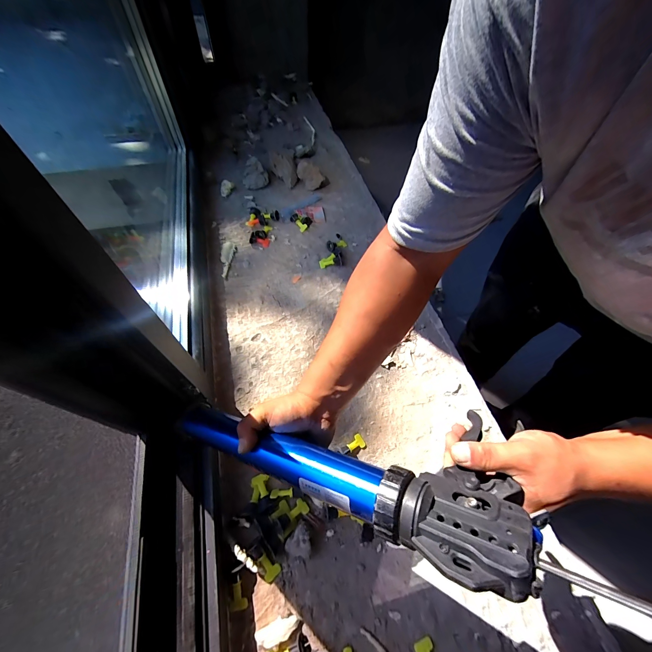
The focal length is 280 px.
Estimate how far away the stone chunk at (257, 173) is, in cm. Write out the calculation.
Edge pixels: (254, 156), (254, 190)
Physical size ≈ 12.0 cm
Size in the image = 190 − 156 = 34 px
Depth = focal length × physical size ÷ size in the image = 280 × 12.0 ÷ 34 = 98.8 cm
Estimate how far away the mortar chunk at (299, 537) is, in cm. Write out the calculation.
Edge pixels: (301, 520), (301, 558)
Physical size ≈ 6.5 cm
Size in the image = 558 − 520 = 38 px
Depth = focal length × physical size ÷ size in the image = 280 × 6.5 ÷ 38 = 47.9 cm
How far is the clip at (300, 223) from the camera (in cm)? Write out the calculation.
Edge pixels: (293, 213), (308, 229)
Physical size ≈ 6.7 cm
Size in the image = √((308 − 293)² + (229 − 213)²) = 22 px
Depth = focal length × physical size ÷ size in the image = 280 × 6.7 ÷ 22 = 85.3 cm
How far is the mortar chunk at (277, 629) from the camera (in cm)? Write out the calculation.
Edge pixels: (257, 645), (299, 619)
Physical size ≈ 7.6 cm
Size in the image = √((299 − 257)² + (645 − 619)²) = 49 px
Depth = focal length × physical size ÷ size in the image = 280 × 7.6 ÷ 49 = 43.4 cm
